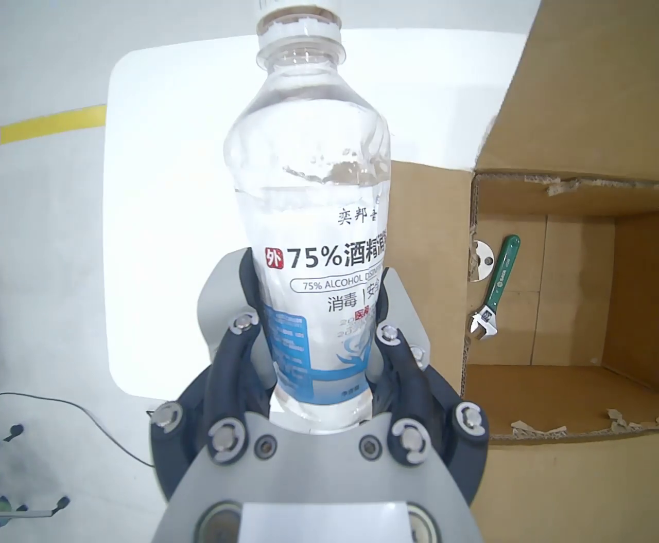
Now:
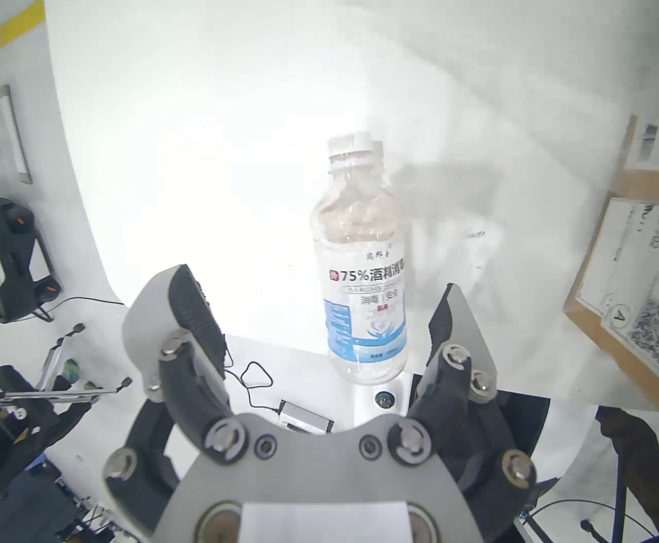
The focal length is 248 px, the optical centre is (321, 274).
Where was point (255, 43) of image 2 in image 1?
[243, 237]
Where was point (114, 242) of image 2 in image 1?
[125, 337]
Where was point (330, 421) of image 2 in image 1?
hidden
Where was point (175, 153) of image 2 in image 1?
[189, 283]
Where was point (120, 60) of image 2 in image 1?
[160, 231]
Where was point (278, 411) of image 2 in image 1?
hidden
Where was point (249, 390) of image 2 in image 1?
hidden
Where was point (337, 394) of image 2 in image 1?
hidden
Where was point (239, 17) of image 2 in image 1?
[236, 224]
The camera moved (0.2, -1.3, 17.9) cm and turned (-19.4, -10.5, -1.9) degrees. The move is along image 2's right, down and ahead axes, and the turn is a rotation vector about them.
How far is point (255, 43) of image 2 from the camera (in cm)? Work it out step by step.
Same point in image 1: (243, 237)
Lens distortion: too large to triangulate
Depth ≈ 17.5 cm
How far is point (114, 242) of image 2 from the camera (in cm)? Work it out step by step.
Same point in image 1: (125, 337)
Lens distortion: too large to triangulate
Depth ≈ 29.8 cm
